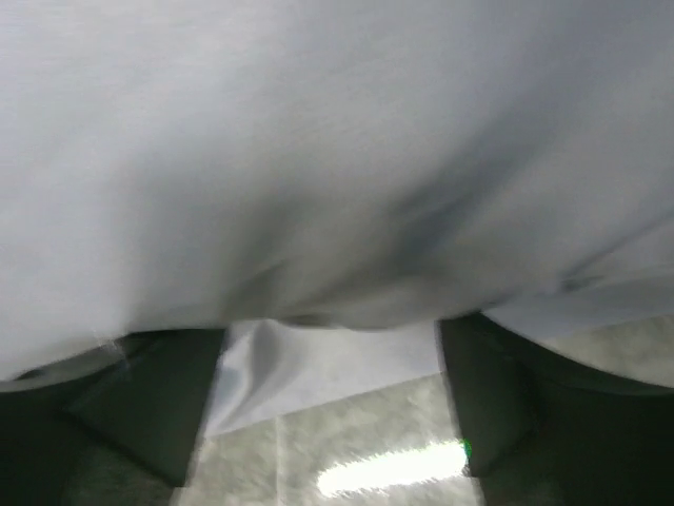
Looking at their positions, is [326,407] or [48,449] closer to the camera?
[48,449]

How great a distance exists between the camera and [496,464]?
0.089 meters

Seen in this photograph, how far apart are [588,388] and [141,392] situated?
0.284 ft

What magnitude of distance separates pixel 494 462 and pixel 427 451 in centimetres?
13.5

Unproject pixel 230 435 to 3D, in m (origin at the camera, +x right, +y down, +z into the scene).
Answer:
(-0.076, 0.122, 0.272)

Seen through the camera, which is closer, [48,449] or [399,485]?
[48,449]

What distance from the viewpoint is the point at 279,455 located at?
254mm

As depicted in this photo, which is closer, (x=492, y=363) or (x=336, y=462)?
(x=492, y=363)

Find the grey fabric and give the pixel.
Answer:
(337, 158)

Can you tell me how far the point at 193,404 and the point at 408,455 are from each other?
141 mm

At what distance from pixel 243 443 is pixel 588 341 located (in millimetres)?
211

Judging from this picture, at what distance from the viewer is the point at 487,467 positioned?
0.095 metres

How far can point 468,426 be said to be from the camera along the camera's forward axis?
112 mm

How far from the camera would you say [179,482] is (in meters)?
0.107

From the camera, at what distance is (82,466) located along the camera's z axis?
0.229 feet

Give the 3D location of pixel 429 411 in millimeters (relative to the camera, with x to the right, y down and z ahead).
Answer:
(43, 83, 212)

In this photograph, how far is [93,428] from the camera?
71 millimetres

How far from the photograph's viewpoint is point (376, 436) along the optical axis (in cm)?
22.5
